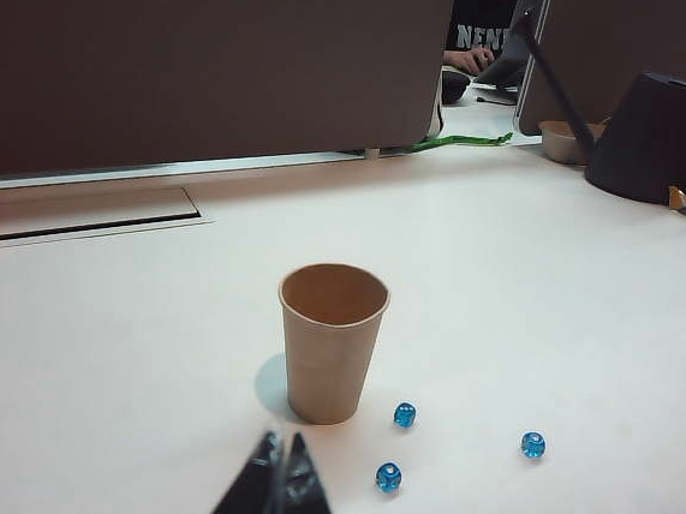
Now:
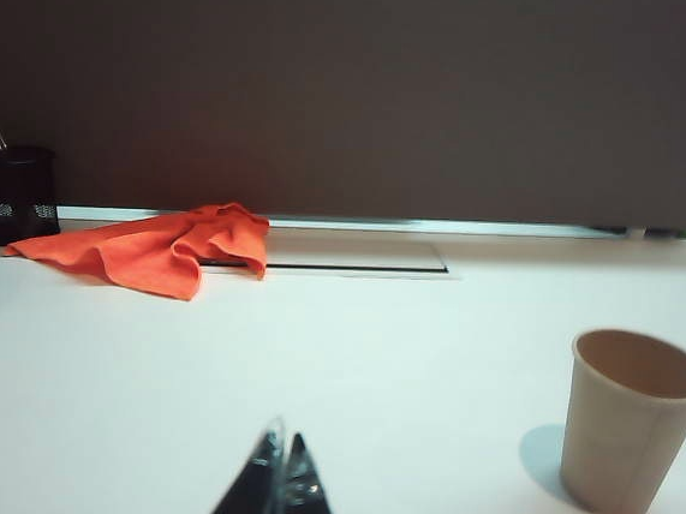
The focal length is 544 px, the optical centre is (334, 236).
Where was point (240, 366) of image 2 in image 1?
out of view
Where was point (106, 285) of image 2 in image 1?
out of view
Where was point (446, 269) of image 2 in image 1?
[198, 213]
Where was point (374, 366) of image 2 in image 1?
[116, 333]
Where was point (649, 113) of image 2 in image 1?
[369, 42]
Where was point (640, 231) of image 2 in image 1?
[375, 150]
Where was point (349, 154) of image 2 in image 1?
[73, 100]
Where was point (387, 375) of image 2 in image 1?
[130, 339]
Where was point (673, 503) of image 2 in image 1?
[377, 397]
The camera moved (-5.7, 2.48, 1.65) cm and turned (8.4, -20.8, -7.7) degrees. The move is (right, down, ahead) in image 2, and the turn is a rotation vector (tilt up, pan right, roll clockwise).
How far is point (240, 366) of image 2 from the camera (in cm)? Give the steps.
Match in image 1: out of view, so can't triangulate
Depth by eye: about 44.2 cm
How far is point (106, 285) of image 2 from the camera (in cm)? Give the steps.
Match in image 1: out of view, so can't triangulate
Depth by eye: about 56.4 cm
